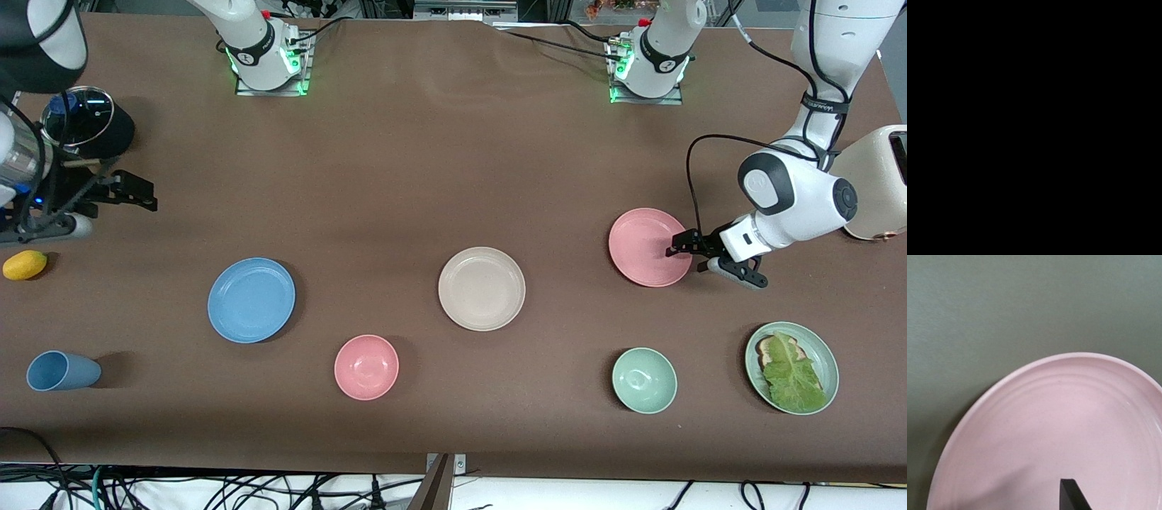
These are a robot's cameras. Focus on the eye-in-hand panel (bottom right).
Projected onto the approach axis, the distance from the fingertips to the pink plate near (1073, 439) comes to 2.1 inches.
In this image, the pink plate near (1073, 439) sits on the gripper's right.
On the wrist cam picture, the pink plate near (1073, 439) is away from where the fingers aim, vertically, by 0.4 inches up.
